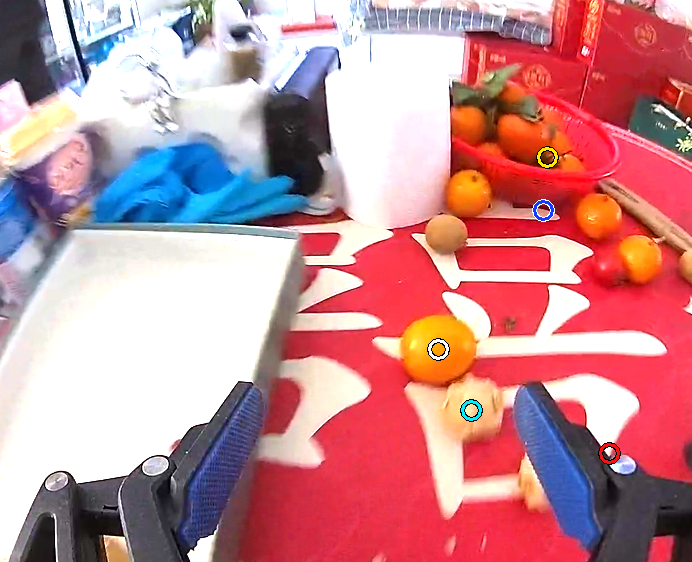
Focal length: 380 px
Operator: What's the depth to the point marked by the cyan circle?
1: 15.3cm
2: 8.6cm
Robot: 1
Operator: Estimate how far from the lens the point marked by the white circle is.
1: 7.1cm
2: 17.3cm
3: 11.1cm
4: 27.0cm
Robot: 2
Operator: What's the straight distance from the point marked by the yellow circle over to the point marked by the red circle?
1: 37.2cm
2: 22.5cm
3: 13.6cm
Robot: 2
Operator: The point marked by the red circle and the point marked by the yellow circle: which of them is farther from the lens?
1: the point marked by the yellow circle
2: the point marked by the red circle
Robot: 1
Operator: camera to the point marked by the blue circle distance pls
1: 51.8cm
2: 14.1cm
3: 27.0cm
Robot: 3
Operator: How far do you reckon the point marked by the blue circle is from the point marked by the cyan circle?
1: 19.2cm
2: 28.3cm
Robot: 1
